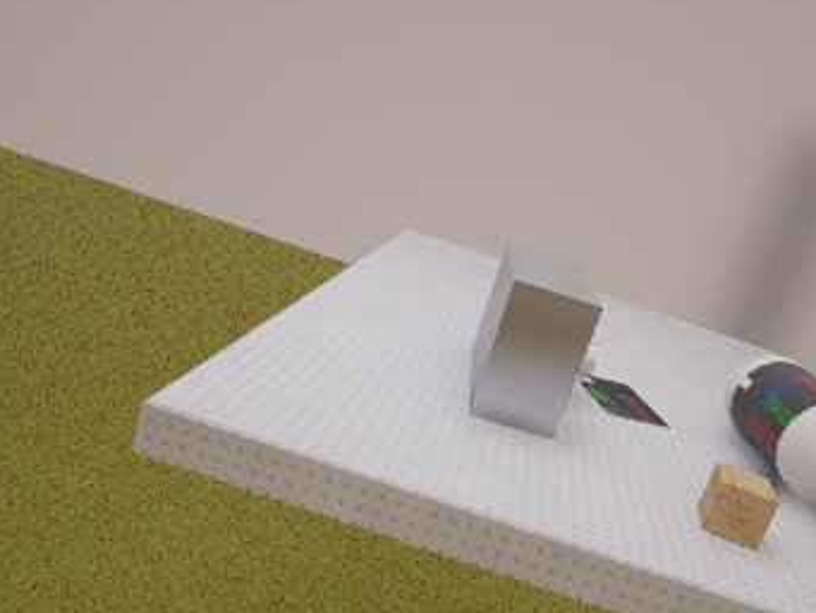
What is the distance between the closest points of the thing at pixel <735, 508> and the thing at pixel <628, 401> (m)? 0.131
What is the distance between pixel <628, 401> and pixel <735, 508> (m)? 0.209
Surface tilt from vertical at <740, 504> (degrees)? 1
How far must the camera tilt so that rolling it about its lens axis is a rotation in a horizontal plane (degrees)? 76
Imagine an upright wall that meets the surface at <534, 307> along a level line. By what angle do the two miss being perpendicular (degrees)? 90
